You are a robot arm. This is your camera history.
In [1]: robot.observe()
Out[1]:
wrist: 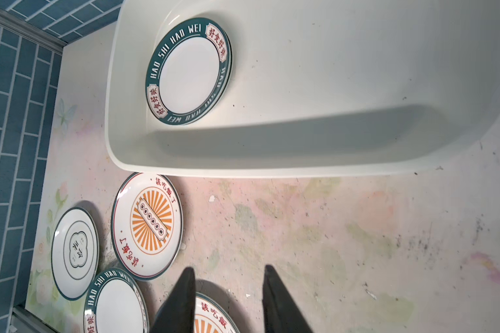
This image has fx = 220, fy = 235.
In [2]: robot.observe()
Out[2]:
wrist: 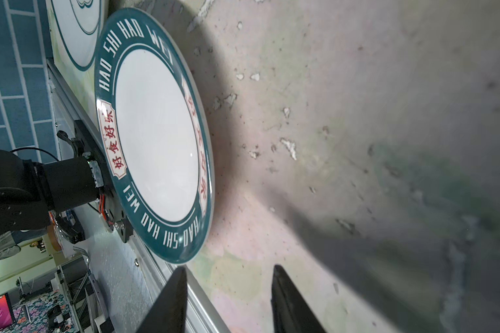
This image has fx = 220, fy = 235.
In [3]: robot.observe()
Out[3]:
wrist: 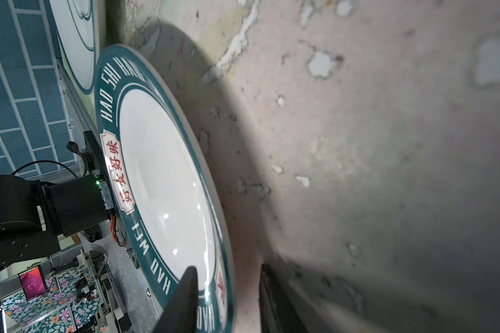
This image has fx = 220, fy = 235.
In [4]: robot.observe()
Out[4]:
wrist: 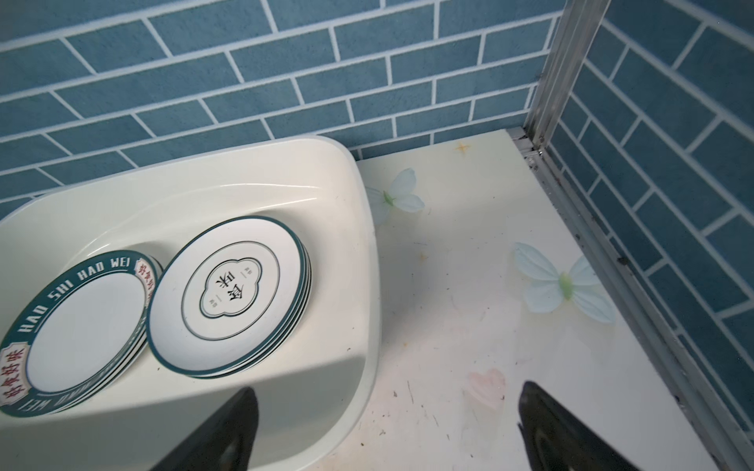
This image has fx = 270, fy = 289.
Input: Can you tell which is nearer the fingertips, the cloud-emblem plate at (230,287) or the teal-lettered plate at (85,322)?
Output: the cloud-emblem plate
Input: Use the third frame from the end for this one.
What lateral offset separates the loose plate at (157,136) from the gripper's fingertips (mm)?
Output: 54mm left
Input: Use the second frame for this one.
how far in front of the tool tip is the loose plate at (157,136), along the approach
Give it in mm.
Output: 102mm
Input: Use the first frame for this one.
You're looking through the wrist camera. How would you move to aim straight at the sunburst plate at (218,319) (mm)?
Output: 5mm left; 263mm down
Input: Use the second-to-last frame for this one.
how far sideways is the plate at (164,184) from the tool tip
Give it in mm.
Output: 41mm left
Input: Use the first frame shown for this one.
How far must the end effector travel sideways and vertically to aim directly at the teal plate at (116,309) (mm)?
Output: 199mm left; 350mm down
